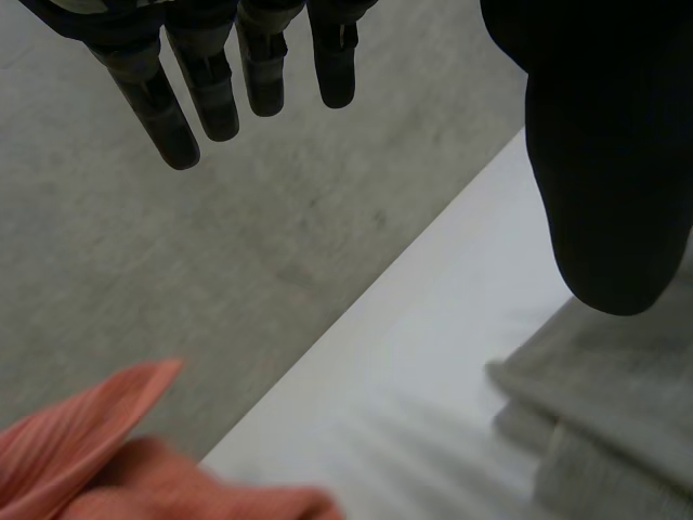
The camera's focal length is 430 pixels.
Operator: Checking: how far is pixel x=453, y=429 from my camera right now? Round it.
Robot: 12 in.
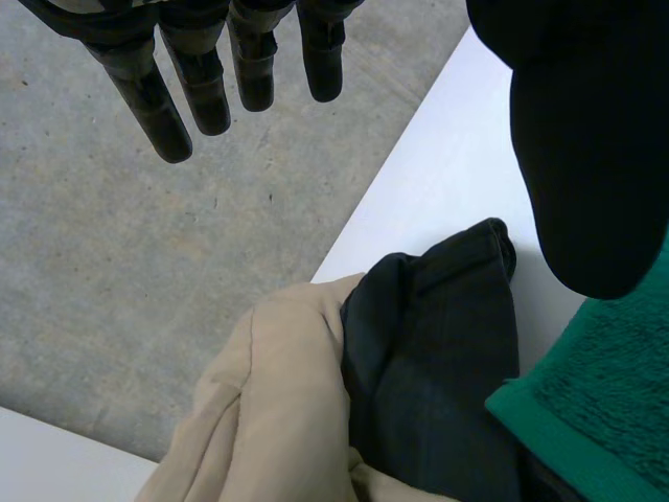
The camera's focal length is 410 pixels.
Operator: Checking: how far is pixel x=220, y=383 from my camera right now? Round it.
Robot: 9 in.
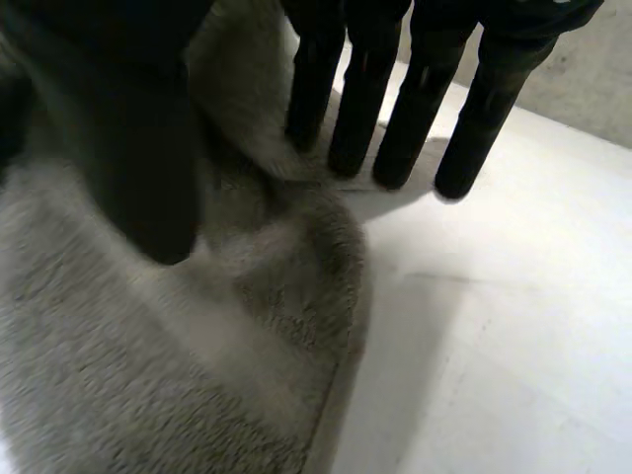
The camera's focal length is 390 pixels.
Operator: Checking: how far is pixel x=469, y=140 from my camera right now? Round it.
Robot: 5 in.
